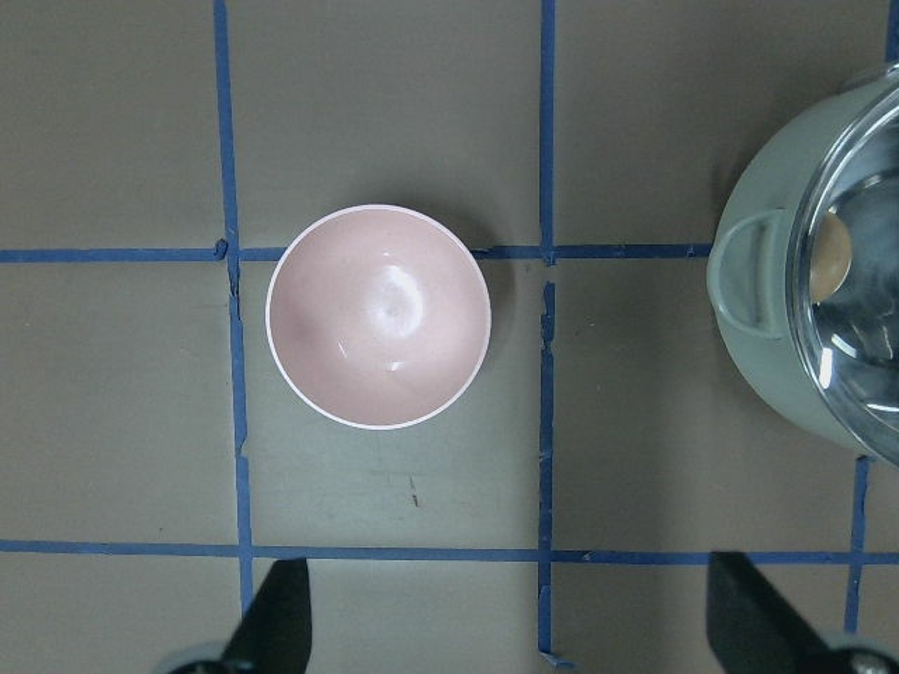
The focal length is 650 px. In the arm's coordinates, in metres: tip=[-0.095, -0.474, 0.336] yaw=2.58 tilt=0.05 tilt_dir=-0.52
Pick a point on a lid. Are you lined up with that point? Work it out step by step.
Lid: at (844, 284)
Where the gripper would land: (492, 366)
Offset right in the image: about 0.239 m
Offset up in the image: about 0.060 m
Image right, in the arm's axes = (cos(yaw), sin(yaw)) = (cos(2.58), sin(2.58)) = (-0.846, 0.533)
Image up, in the arm's axes = (-sin(yaw), cos(yaw)) = (-0.533, -0.846)
Move = offset right * image right + offset up * image up = 0.239 * (-0.846, 0.533) + 0.060 * (-0.533, -0.846) = (-0.234, 0.077) m
Target = tip + move = (-0.095, -0.474) + (-0.234, 0.077) = (-0.329, -0.397) m
Distance to move = sqrt((-0.234)^2 + 0.077^2) = 0.246 m
Lined up (within 0.02 m)? 0.246 >= 0.02, so no
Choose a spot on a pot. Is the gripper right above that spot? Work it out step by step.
Pot: at (804, 260)
Where the gripper would land: (492, 366)
Offset right in the image: about 0.169 m
Offset up in the image: about 0.077 m
Image right, in the arm's axes = (cos(yaw), sin(yaw)) = (cos(2.58), sin(2.58)) = (-0.846, 0.533)
Image up, in the arm's axes = (-sin(yaw), cos(yaw)) = (-0.533, -0.846)
Move = offset right * image right + offset up * image up = 0.169 * (-0.846, 0.533) + 0.077 * (-0.533, -0.846) = (-0.184, 0.025) m
Target = tip + move = (-0.095, -0.474) + (-0.184, 0.025) = (-0.279, -0.449) m
Distance to move = sqrt((-0.184)^2 + 0.025^2) = 0.186 m
Lined up (within 0.02 m)? 0.186 >= 0.02, so no
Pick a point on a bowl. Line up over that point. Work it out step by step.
Bowl: at (379, 301)
Where the gripper would land: (492, 366)
Offset right in the image: about -0.084 m
Offset up in the image: about 0.051 m
Image right, in the arm's axes = (cos(yaw), sin(yaw)) = (cos(2.58), sin(2.58)) = (-0.846, 0.533)
Image up, in the arm's axes = (-sin(yaw), cos(yaw)) = (-0.533, -0.846)
Move = offset right * image right + offset up * image up = -0.084 * (-0.846, 0.533) + 0.051 * (-0.533, -0.846) = (0.044, -0.088) m
Target = tip + move = (-0.095, -0.474) + (0.044, -0.088) = (-0.051, -0.562) m
Distance to move = sqrt(0.044^2 + (-0.088)^2) = 0.098 m
Already lined up (within 0.02 m)? 0.098 >= 0.02, so no
